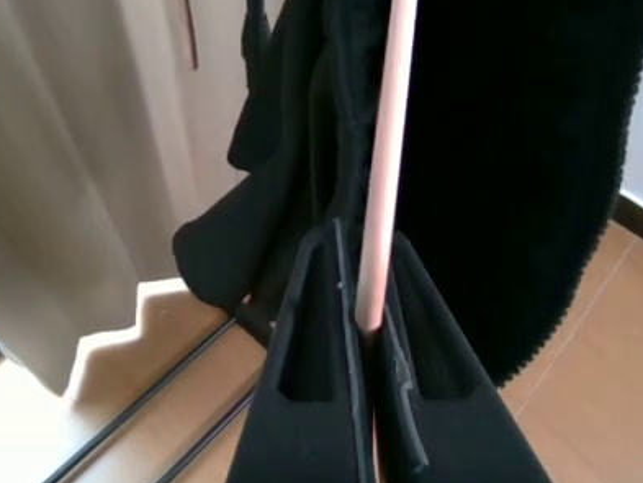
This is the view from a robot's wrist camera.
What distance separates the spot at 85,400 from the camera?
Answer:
1153 mm
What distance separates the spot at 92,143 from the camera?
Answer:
816 mm
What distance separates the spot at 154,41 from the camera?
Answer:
775 mm
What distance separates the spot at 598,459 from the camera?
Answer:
1142 mm
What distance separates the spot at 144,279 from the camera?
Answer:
1115 mm
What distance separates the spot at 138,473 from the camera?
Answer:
1082 mm
